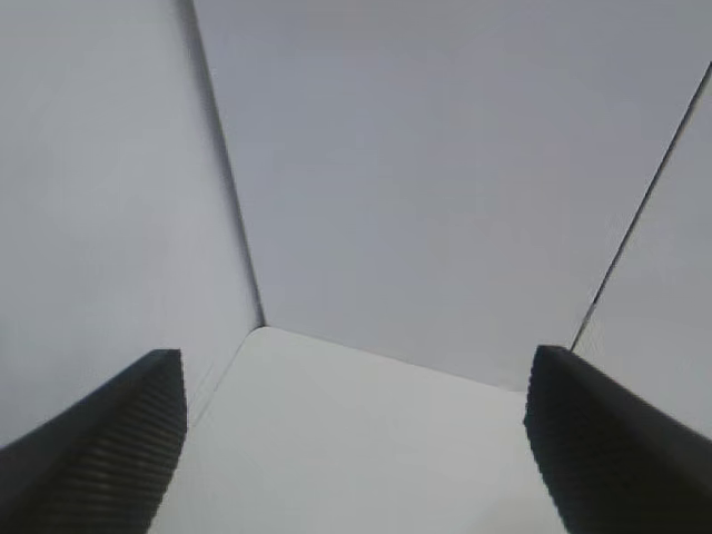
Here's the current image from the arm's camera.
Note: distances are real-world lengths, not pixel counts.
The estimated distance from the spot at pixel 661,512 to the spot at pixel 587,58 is 0.443m.
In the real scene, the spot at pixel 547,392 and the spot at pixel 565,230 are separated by 0.491m, point to point.
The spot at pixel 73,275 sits 0.481m from the camera.
